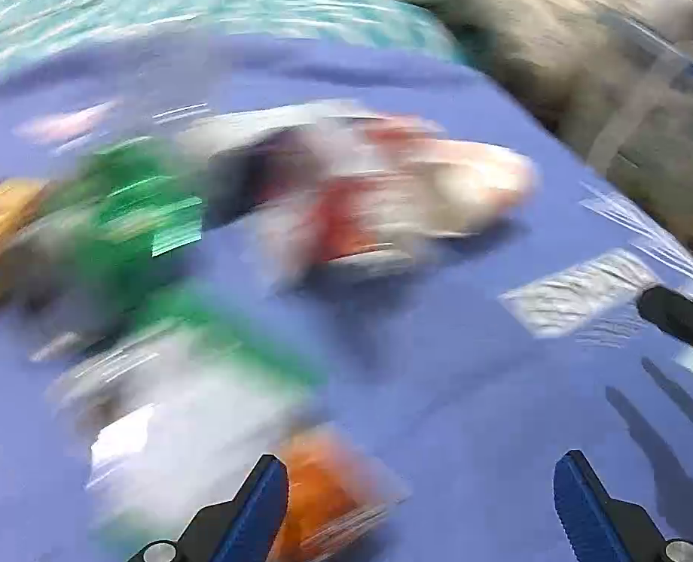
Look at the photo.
> What's the camera's distance to the point at (543, 268)? Roughly is fine. Reply in plain English.
Depth: 294 mm.
> If you measured from the camera, would the point at (282, 210) or the point at (425, 39) be closer? Reply in plain English.
That would be the point at (282, 210).
> Measure how far the point at (233, 44) and the point at (282, 210) are from each other. Roughly is fine. Reply in plain English.
My estimate is 337 mm.
> the camera and the point at (627, 141) less than 400 mm apart?
No.
> For my depth test, please say which of the point at (338, 293) and the point at (233, 44) is the farther object. Reply in plain English.
My answer is the point at (233, 44).
> Is the point at (171, 155) more than 100 mm from where the picture was taken?
Yes.
